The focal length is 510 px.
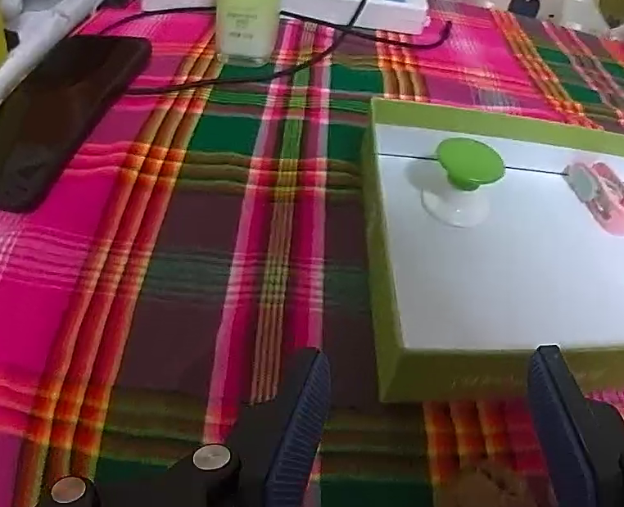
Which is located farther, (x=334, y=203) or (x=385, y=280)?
(x=334, y=203)

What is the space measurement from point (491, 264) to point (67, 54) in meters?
0.302

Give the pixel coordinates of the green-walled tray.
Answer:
[582, 366]

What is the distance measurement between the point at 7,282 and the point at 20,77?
228 mm

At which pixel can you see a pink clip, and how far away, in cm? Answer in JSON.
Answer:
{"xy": [604, 197], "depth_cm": 23.8}

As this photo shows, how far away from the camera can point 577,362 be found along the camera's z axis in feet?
0.500

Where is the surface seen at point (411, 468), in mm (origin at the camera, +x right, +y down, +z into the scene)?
(30, 71, 153)

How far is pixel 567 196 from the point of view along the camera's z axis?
25.6 centimetres

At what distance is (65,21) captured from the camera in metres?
0.387

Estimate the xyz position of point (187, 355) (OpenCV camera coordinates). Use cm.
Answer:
(-4.7, 3.7, 17.9)

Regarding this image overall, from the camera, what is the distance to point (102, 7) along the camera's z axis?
1.331 ft

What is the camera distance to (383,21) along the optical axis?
1.276 ft

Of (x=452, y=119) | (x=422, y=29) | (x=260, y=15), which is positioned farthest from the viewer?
(x=422, y=29)

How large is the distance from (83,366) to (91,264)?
1.96 inches

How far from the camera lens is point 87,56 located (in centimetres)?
29.8

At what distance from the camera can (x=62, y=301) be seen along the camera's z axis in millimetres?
189

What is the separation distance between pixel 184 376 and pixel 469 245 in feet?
0.453

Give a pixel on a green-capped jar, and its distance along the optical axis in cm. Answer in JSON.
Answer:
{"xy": [466, 178], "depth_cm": 21.3}

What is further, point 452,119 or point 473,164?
point 452,119

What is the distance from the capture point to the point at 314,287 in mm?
203
